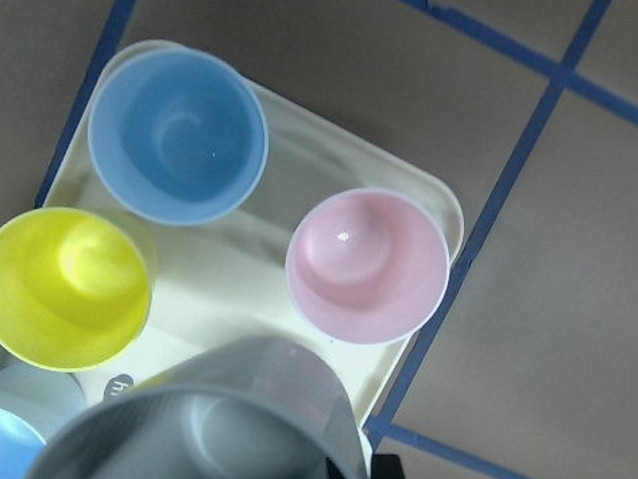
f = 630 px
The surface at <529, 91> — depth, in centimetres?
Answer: It's about 36.2 centimetres away.
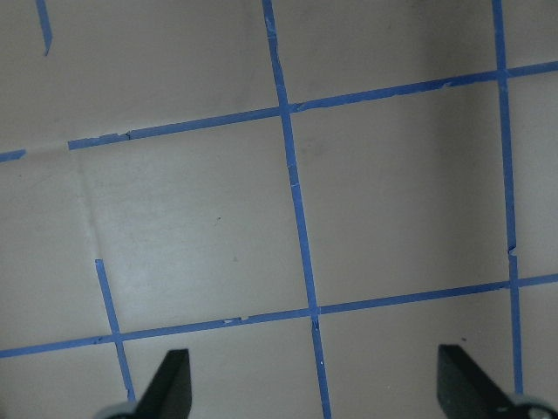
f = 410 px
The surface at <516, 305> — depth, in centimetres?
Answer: It's about 47.9 centimetres away.
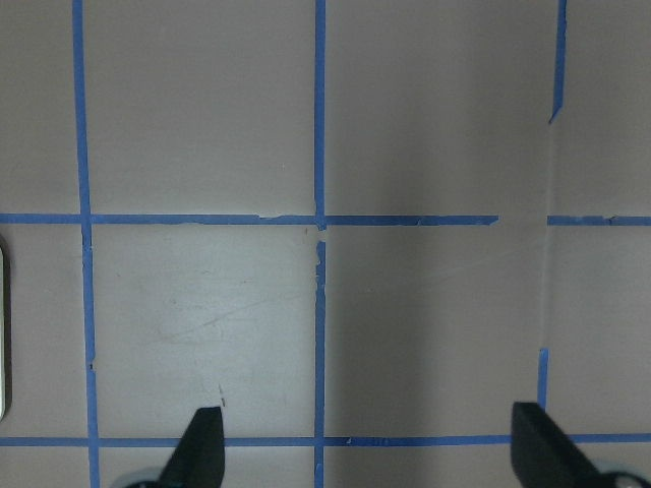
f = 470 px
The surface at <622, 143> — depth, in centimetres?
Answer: It's about 48.4 centimetres away.
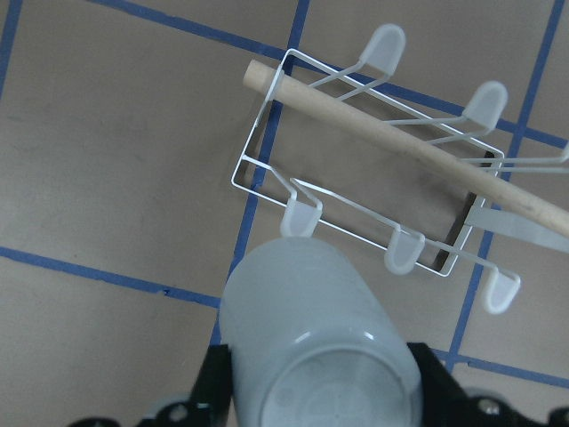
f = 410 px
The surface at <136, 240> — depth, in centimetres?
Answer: It's about 37.8 centimetres away.
